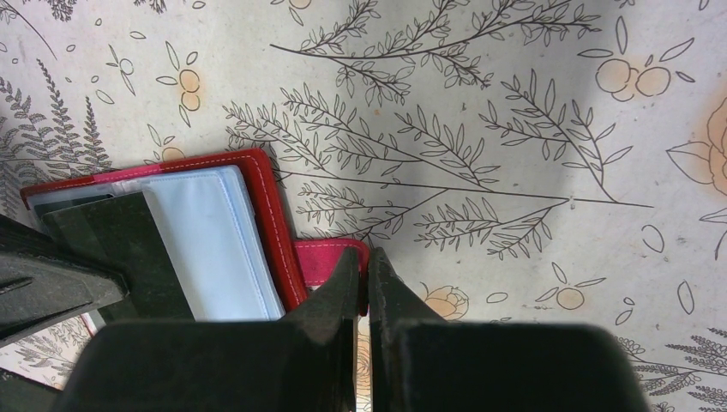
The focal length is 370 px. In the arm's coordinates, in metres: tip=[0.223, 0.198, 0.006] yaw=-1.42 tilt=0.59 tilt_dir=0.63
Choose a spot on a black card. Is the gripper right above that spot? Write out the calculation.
Black card: pixel (105, 229)
Spot straight below the gripper: (368, 251)
Error right in the image ~ -0.129 m
Error up in the image ~ 0.000 m
Image right, in the arm's axes = (cos(yaw), sin(yaw)) = (cos(-1.42), sin(-1.42)) = (0.150, -0.989)
Image up, in the arm's axes = (-sin(yaw), cos(yaw)) = (0.989, 0.150)
Move = error right * image right + error up * image up = -0.129 * (0.150, -0.989) + 0.000 * (0.989, 0.150) = (-0.019, 0.128) m
New position = tip + move = (0.223, 0.198) + (-0.019, 0.128) = (0.204, 0.326) m
Distance to move = sqrt((-0.019)**2 + 0.128**2) = 0.129 m
Lined up (within 0.02 m)? 0.129 >= 0.02, so no
